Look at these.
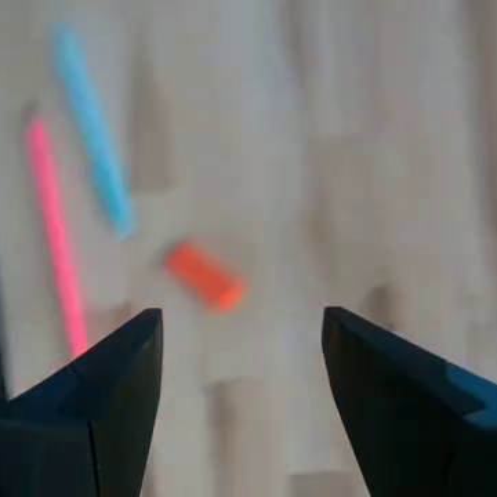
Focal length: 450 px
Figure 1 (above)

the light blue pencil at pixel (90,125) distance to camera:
29 centimetres
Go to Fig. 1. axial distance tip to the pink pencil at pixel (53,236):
18 centimetres
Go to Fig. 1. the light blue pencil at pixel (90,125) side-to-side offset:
left: 9 centimetres
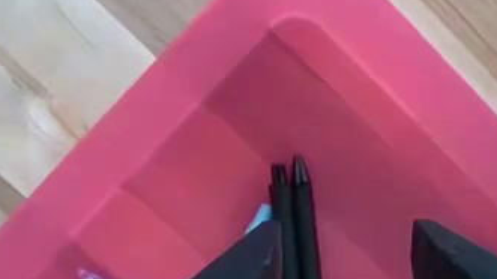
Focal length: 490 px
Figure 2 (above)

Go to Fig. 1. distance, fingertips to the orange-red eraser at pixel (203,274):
17 centimetres
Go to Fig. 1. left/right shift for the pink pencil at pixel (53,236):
left: 11 centimetres
